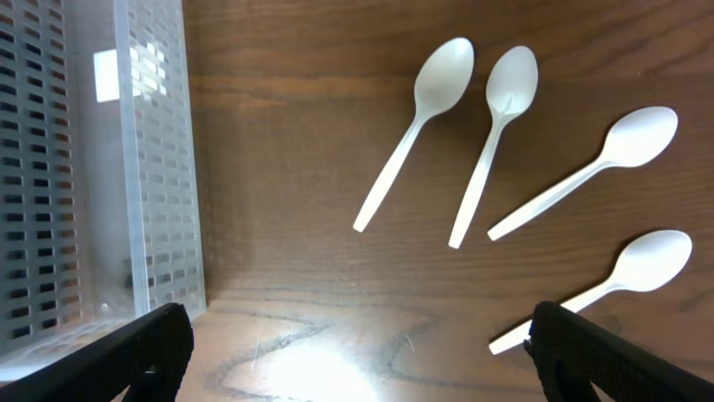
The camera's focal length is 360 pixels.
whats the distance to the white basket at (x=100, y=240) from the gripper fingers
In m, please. About 0.297 metres.
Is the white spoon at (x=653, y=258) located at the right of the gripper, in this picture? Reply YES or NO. YES.
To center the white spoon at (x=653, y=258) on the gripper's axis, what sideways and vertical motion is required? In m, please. 0.220 metres to the right; 0.079 metres down.
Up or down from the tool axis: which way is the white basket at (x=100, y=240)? Down.
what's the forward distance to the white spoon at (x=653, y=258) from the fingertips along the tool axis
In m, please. About 0.153 metres.
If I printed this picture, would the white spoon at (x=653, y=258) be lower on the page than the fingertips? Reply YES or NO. NO.
